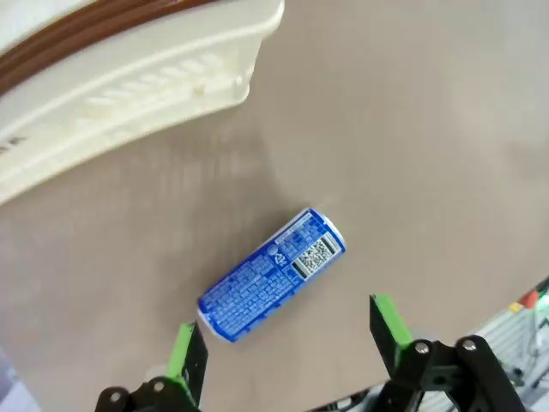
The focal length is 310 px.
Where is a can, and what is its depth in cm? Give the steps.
Location: (272, 273)
Edges: (209, 327), (333, 224)
Span in pixels = sqrt((333 - 209)^2 + (327 - 224)^2) = 161 px
Actual span ≈ 13.1 cm
Distance from the camera = focal length * actual span / span in pixels = 310 * 13.1 / 161 = 25.2 cm
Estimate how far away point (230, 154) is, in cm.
26.6
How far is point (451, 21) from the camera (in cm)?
29.9
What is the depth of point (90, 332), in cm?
25.6
